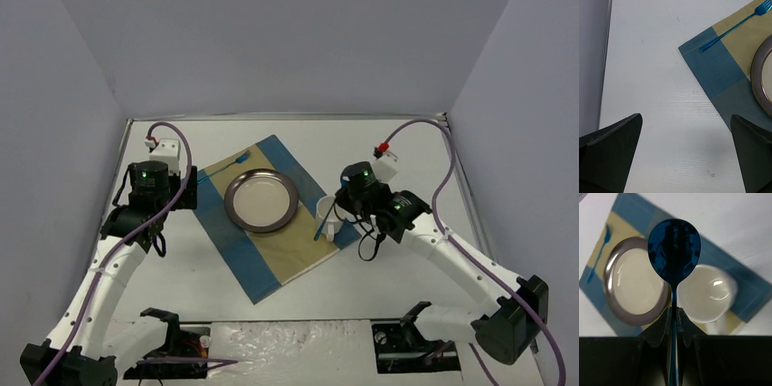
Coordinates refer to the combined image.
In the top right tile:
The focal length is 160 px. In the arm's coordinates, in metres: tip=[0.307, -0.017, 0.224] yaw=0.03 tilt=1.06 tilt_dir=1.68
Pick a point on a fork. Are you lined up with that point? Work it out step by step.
Fork: at (761, 10)
Where the gripper would land, going straight down: (702, 122)
Offset right in the picture ~ 0.140 m
Offset up in the picture ~ 0.256 m
Picture right, in the arm's axes = (cos(yaw), sin(yaw)) = (cos(0.03), sin(0.03)) = (1.000, 0.030)
Picture up, in the arm's axes = (-sin(yaw), cos(yaw)) = (-0.030, 1.000)
Move = offset right * picture right + offset up * picture up = 0.140 * (1.000, 0.030) + 0.256 * (-0.030, 1.000) = (0.132, 0.260) m
New position = tip + move = (0.307, -0.017) + (0.132, 0.260) = (0.439, 0.243) m
Distance to move = sqrt(0.132**2 + 0.260**2) = 0.292 m
Lined up (within 0.02 m)? 0.292 >= 0.02, so no
